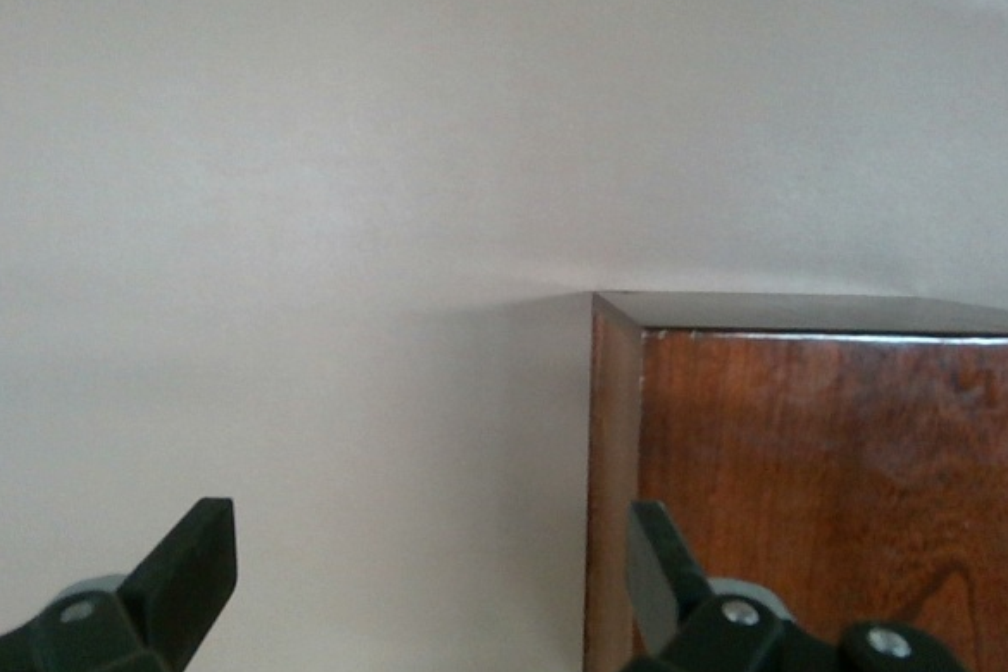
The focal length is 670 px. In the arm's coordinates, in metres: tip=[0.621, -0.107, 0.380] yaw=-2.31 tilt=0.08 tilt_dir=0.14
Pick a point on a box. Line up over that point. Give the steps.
Box: pixel (827, 485)
Going straight down, the gripper lands at: (492, 341)
Gap right in the image ~ 0.175 m
Gap up in the image ~ -0.049 m
Image right, in the arm's axes = (cos(yaw), sin(yaw)) = (cos(-2.31), sin(-2.31)) = (-0.674, -0.739)
Image up, in the arm's axes = (-sin(yaw), cos(yaw)) = (0.739, -0.674)
Move = gap right * image right + gap up * image up = 0.175 * (-0.674, -0.739) + (-0.049) * (0.739, -0.674) = (-0.154, -0.096) m
Goal = tip + move = (0.621, -0.107) + (-0.154, -0.096) = (0.467, -0.203) m
Distance to move = sqrt((-0.154)**2 + (-0.096)**2) = 0.181 m
Lined up already (within 0.02 m)? 0.181 >= 0.02, so no
